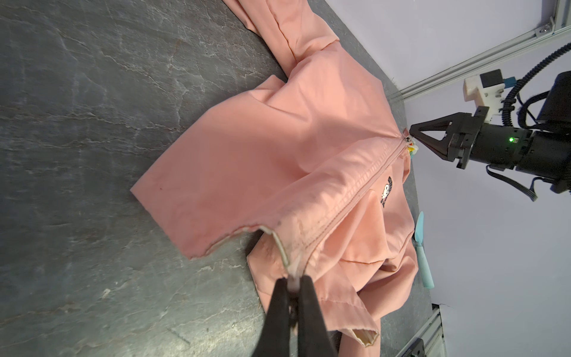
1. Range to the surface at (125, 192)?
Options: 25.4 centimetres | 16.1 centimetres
16.1 centimetres
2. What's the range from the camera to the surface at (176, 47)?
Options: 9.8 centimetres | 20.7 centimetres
20.7 centimetres
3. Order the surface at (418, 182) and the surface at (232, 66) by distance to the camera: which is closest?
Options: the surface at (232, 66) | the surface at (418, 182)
the surface at (232, 66)
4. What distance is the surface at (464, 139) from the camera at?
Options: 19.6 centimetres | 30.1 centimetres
30.1 centimetres
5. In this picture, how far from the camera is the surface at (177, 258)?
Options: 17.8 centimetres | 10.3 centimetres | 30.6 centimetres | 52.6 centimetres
17.8 centimetres
